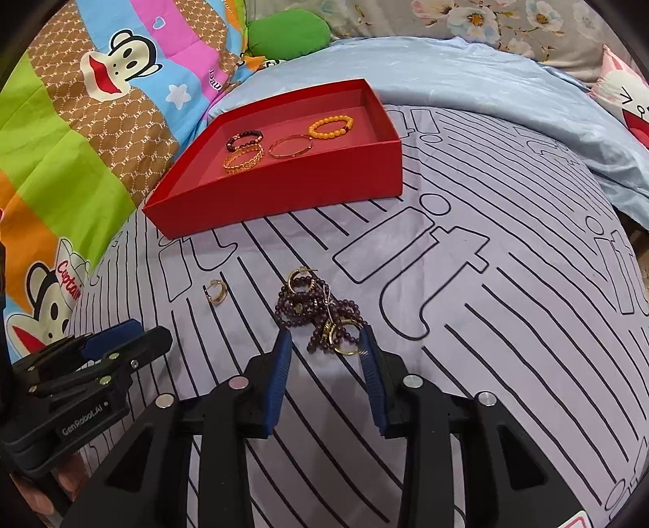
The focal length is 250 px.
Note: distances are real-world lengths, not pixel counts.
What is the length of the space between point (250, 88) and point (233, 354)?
0.57 meters

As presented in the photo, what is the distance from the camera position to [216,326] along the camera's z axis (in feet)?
0.53

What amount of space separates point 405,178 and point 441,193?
0.04 metres

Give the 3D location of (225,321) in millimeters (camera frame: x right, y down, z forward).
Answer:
(-70, 33, 163)

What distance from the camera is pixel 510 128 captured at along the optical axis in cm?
23.5

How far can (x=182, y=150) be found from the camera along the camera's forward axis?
400 millimetres

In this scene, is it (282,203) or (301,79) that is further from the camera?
(301,79)

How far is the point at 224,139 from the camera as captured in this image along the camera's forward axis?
34.7cm

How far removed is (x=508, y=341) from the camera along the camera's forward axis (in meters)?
0.11

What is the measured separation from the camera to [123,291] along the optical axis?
210 millimetres

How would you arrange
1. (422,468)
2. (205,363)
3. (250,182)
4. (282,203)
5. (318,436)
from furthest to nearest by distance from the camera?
(282,203)
(250,182)
(205,363)
(318,436)
(422,468)

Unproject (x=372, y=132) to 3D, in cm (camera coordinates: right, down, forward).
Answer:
(5.6, -16.7, 26.2)

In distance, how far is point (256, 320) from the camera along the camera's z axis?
0.16m

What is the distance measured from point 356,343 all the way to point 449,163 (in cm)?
19.0

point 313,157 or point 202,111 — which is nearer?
point 313,157

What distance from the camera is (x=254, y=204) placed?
0.650 feet

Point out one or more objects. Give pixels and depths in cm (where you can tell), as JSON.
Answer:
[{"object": "red tray", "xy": [283, 190], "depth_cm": 18.6}, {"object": "green plush", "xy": [288, 32]}, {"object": "small gold earring", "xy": [216, 293], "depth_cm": 17.8}]

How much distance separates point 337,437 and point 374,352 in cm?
5.6
